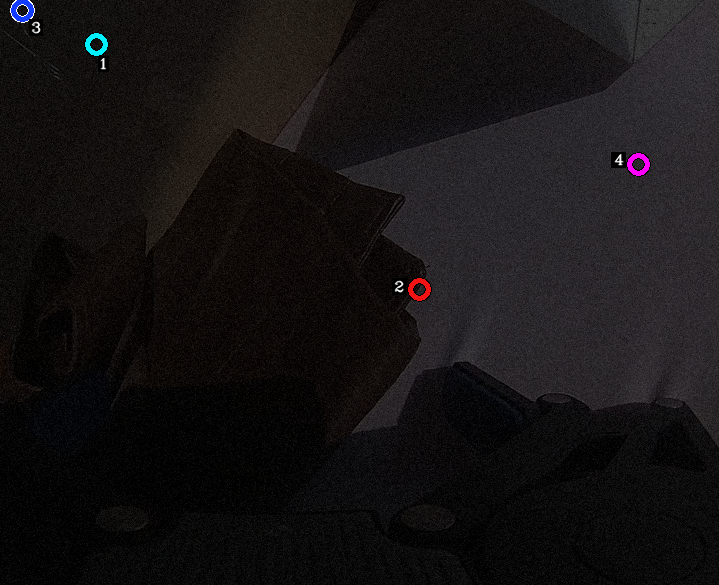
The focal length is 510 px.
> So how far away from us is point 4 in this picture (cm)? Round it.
Approximately 14cm
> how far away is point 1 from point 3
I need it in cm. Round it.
Approximately 6cm
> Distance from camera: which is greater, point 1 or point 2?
Point 1
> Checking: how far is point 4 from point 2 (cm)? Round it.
Approximately 9cm
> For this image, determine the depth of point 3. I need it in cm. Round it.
Approximately 26cm
